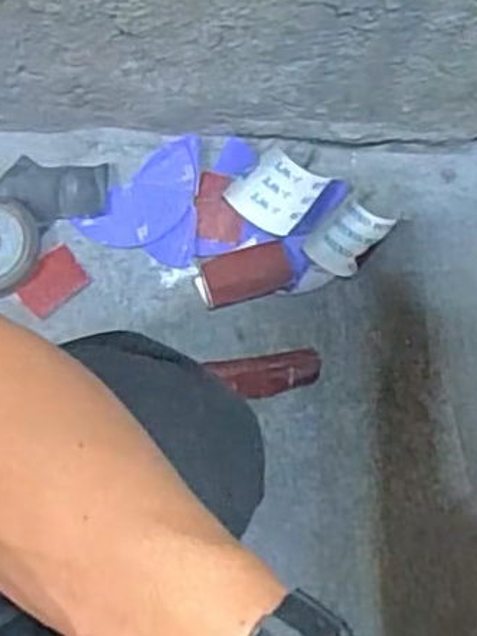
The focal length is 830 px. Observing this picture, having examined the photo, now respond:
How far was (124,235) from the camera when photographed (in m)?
0.880

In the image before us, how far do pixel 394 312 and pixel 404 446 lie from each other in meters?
0.137

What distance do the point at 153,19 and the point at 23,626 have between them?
1.688 ft

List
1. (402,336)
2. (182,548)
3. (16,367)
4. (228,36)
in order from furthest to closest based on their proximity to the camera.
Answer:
1. (402,336)
2. (228,36)
3. (16,367)
4. (182,548)

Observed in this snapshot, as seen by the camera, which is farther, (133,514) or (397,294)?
(397,294)

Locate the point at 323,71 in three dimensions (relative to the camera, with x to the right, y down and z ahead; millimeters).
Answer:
(84, -242, 794)

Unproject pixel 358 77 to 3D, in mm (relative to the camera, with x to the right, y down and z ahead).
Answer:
(119, -238, 802)

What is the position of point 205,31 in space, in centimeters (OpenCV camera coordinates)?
(-3.0, -26.4, 73.8)

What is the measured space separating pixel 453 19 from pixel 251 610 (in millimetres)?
589

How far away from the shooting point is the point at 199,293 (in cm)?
88.3

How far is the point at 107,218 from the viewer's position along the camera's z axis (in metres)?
0.877

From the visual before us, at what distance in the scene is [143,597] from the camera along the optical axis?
305 mm

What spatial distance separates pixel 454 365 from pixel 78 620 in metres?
0.634

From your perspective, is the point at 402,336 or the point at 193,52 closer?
the point at 193,52

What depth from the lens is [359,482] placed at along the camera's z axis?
848mm

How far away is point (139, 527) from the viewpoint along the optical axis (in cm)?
31.3

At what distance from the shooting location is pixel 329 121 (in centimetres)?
87.4

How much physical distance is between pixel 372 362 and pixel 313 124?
0.259 meters

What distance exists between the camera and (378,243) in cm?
89.8

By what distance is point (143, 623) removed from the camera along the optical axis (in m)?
0.305

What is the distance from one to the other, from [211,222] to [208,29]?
0.742ft

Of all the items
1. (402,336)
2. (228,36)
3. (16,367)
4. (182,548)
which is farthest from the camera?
(402,336)

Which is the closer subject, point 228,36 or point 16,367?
point 16,367
